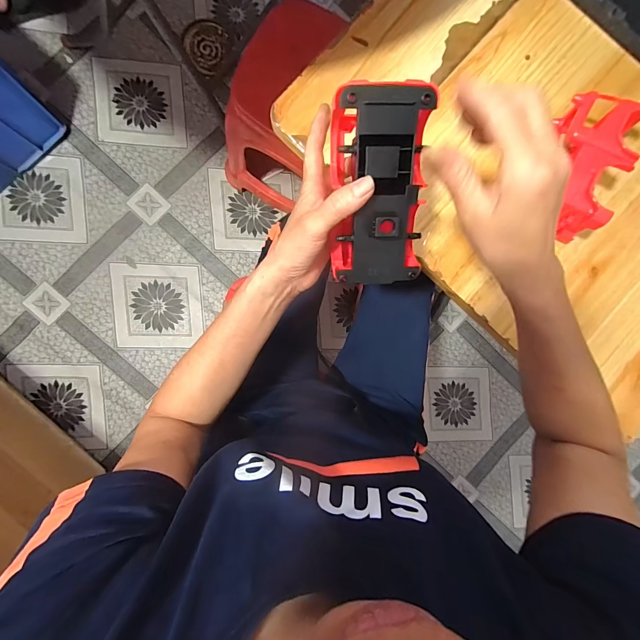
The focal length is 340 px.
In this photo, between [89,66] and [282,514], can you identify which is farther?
[89,66]

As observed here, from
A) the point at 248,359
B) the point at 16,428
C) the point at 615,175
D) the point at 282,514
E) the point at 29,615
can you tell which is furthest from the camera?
the point at 16,428

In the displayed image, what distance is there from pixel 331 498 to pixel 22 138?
3.447ft

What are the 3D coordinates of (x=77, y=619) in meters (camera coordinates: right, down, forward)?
(-0.114, 0.141, 0.160)

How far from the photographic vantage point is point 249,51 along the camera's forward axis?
0.631 metres

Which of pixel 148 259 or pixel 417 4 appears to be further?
pixel 148 259

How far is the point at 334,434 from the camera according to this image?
0.366 metres

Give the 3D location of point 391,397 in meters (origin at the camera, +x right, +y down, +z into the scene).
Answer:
(0.108, 0.118, 0.515)

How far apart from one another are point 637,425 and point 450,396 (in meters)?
0.541

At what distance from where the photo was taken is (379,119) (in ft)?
0.833

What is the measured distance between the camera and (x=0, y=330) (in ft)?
2.839

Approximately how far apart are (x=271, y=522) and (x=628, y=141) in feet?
2.028

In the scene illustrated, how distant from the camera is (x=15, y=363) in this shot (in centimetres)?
86.2

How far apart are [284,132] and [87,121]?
0.794 metres

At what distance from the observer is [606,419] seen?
0.301 metres

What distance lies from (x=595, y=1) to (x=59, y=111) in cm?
111.5

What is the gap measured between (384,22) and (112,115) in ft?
2.653

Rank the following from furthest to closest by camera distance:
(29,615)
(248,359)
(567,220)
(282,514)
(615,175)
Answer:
1. (615,175)
2. (567,220)
3. (248,359)
4. (282,514)
5. (29,615)

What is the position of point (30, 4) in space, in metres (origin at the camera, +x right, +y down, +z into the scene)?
(-0.746, -0.815, 0.875)

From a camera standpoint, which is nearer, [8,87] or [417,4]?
[417,4]

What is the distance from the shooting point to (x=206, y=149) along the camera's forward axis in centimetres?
92.2

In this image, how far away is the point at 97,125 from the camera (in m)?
0.897

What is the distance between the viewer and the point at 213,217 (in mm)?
929
